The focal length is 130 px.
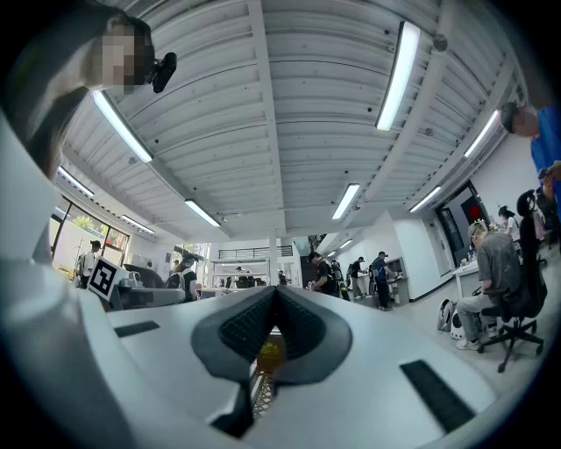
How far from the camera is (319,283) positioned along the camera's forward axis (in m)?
2.145

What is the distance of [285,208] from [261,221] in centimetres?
102.1

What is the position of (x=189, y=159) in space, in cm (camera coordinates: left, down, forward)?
(141.6, -99.7, 175.9)

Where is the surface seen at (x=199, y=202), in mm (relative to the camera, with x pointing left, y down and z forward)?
(1810, -448, 2739)

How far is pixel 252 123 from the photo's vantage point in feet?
4.682

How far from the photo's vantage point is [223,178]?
223.1cm

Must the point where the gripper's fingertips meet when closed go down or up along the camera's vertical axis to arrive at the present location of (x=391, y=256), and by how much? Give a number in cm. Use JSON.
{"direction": "down", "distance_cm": 98.8}

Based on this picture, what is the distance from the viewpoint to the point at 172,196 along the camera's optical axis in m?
2.447

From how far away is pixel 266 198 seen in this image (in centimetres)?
282.7

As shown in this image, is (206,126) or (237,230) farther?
(237,230)

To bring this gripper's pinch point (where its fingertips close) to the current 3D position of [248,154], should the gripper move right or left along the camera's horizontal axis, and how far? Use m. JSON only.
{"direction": "left", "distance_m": 0.454}

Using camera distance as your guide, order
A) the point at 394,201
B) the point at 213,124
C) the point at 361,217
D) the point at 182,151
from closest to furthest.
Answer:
the point at 213,124
the point at 182,151
the point at 394,201
the point at 361,217

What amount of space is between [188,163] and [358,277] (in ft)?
19.432

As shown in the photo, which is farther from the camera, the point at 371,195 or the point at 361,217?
the point at 361,217

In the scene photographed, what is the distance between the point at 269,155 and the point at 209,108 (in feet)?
3.452

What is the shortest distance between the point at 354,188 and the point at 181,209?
3815 millimetres

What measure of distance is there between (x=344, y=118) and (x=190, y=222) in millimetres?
4281

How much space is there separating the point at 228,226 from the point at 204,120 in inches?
120.73

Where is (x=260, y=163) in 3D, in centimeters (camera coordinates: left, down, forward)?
(29.1, -93.8, 202.0)

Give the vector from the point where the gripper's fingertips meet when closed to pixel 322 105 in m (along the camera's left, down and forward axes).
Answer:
(-0.527, -1.451, 1.141)

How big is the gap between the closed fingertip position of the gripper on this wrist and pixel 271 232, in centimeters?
402.3

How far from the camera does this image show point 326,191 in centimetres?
272.3

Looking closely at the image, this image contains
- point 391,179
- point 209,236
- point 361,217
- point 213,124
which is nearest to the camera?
point 213,124

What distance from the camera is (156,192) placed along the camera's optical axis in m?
2.252

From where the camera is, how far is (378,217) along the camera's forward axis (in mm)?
3744

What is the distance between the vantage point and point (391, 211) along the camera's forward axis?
3.317 meters

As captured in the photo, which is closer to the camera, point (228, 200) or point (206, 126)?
point (206, 126)
